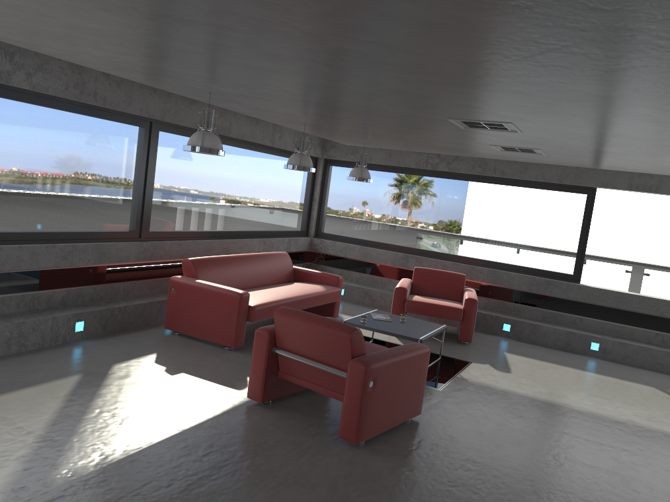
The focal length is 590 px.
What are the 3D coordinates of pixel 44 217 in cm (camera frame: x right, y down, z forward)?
(-300, -35, 606)

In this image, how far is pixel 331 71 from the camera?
12.3 ft

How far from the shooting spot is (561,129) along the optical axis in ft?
16.0

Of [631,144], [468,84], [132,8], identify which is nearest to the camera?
[132,8]

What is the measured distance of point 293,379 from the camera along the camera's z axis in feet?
16.2

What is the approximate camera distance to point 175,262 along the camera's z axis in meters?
7.73

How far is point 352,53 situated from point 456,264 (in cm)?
701

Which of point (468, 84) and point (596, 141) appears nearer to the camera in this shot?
point (468, 84)

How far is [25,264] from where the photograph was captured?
228 inches

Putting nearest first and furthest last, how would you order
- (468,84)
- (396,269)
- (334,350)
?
(468,84) < (334,350) < (396,269)

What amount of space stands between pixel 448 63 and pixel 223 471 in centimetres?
285

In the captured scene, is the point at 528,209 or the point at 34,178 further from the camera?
the point at 528,209

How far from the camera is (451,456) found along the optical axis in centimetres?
449

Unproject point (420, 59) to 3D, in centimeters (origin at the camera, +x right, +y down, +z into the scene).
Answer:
(46, -102, 312)

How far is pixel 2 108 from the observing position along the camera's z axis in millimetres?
5475

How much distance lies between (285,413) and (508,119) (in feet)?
9.92

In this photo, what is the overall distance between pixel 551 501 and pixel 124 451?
2.90 m

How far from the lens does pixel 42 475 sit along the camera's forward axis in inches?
137

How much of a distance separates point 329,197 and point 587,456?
7077 mm

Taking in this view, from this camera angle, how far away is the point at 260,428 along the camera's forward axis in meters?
4.55

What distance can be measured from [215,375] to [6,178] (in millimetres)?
2758

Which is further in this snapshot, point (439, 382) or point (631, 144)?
point (439, 382)

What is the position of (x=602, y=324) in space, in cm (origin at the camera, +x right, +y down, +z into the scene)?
(403, 111, 883)
